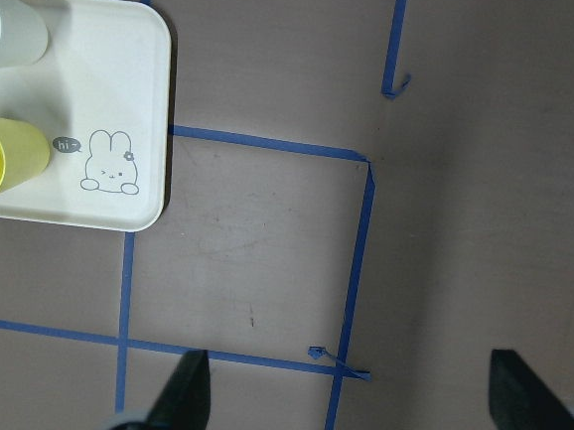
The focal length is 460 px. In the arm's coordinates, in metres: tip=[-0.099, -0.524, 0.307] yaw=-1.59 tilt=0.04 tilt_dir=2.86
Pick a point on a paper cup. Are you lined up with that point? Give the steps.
Paper cup: pixel (23, 146)
Going straight down, the gripper lands at: (335, 203)
Offset right in the picture ≈ -0.283 m
Offset up in the picture ≈ 0.069 m
Picture right, in the arm's axes = (cos(yaw), sin(yaw)) = (cos(-1.59), sin(-1.59)) = (-0.019, -1.000)
Picture up, in the arm's axes = (-sin(yaw), cos(yaw)) = (1.000, -0.019)
Move = offset right × picture right + offset up × picture up = -0.283 × (-0.019, -1.000) + 0.069 × (1.000, -0.019) = (0.074, 0.282) m
Goal = tip + move = (-0.099, -0.524) + (0.074, 0.282) = (-0.025, -0.242) m
Distance to move = √(0.074² + 0.282²) = 0.292 m
Lined up (within 0.02 m)? 0.292 ≥ 0.02, so no
